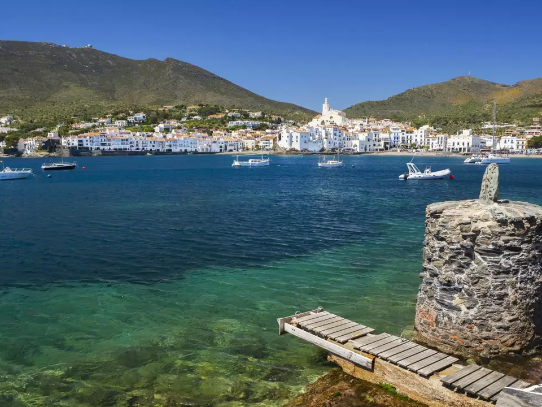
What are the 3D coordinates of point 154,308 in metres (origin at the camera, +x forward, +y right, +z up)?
(11.27, -3.17, -2.86)

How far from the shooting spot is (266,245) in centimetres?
1864

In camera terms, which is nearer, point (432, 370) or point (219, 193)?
point (432, 370)

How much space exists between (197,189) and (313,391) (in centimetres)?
4024

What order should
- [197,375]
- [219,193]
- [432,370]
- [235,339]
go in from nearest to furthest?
[432,370], [197,375], [235,339], [219,193]

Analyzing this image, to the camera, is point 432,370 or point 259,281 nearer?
point 432,370

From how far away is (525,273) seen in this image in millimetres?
7488

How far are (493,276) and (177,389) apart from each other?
238 inches

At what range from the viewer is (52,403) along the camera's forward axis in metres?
7.21

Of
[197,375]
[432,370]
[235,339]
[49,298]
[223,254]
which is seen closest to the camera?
[432,370]

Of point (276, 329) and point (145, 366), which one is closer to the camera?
point (145, 366)

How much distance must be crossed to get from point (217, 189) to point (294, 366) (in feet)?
126

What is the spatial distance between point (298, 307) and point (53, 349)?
5.90 meters

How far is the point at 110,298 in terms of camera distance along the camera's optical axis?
12089 mm

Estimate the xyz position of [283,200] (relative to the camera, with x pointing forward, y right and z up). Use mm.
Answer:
(35607, 1027, 210)

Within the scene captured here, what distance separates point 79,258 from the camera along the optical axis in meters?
16.7

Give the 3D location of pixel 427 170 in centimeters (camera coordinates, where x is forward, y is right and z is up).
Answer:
(5815, 2171, 451)

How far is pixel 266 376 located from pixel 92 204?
29822 millimetres

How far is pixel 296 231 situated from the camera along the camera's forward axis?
21.9 metres

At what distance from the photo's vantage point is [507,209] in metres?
7.50

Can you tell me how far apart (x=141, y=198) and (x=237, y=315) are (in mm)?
28829

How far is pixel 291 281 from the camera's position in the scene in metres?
13.5

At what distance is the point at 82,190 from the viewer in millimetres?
46268
